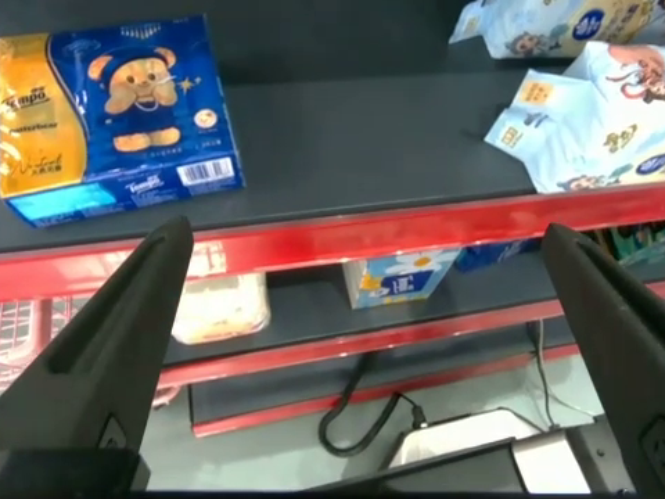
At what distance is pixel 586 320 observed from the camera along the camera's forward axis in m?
0.10

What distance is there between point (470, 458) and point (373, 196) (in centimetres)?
22.8

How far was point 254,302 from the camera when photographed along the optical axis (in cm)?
63.2

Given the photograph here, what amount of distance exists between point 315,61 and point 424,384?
3.083 ft

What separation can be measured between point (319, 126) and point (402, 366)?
0.86 meters

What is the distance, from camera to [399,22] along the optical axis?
1.532ft

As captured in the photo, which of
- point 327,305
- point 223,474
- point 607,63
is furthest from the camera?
point 223,474

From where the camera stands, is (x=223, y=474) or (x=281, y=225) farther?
(x=223, y=474)

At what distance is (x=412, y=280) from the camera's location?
2.242ft

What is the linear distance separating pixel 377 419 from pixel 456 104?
37.09 inches

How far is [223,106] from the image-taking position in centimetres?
33.8

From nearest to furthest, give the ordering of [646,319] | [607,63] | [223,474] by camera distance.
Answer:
[646,319], [607,63], [223,474]

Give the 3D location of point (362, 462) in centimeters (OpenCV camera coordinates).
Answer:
(7.6, 54.8, 116.0)

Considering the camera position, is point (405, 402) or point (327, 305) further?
point (405, 402)

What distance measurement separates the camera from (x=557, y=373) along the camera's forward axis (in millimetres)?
1393

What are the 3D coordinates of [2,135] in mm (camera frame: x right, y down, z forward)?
(-229, -79, 317)

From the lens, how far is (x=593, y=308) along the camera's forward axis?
10.0 cm

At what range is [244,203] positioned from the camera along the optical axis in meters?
0.36

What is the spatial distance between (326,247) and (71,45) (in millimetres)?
253

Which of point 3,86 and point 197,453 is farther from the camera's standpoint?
point 197,453

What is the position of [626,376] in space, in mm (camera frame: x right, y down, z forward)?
(58, 25, 88)

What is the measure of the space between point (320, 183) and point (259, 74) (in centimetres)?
13.1

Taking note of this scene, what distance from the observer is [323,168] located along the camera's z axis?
0.38 m
